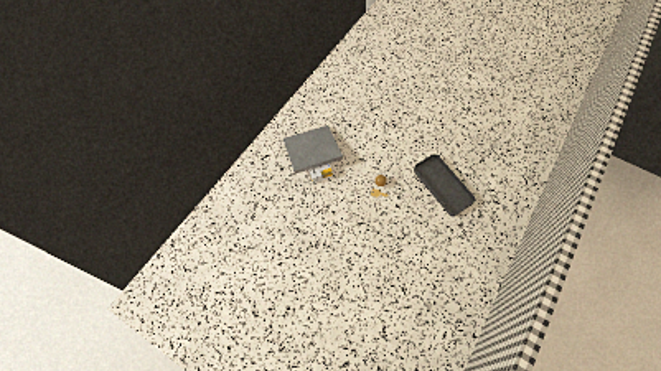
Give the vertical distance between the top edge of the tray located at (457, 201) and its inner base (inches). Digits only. 0.6
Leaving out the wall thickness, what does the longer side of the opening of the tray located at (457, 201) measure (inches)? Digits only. 5.9
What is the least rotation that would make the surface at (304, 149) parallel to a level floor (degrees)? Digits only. 15
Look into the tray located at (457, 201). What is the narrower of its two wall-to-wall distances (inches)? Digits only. 2.7
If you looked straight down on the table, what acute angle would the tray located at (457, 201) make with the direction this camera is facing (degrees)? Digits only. 27
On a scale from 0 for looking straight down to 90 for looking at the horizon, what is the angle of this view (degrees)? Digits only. 26
